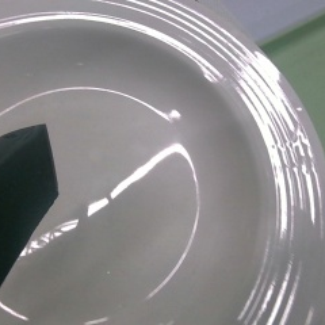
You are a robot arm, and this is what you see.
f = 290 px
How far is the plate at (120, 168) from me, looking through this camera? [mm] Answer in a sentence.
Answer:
The range from the camera to the plate at (120, 168) is 146 mm.
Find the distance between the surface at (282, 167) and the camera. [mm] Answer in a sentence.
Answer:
In this image, the depth of the surface at (282, 167) is roughly 130 mm.
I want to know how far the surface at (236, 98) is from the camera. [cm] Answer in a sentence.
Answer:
The surface at (236, 98) lies at roughly 14.4 cm from the camera.
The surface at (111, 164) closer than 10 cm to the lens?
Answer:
No
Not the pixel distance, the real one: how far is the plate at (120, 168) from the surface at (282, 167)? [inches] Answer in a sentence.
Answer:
The distance separating the plate at (120, 168) and the surface at (282, 167) is roughly 3.0 in.
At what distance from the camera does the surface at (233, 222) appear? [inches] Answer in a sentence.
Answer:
The camera sees the surface at (233, 222) at a depth of 5.2 in.
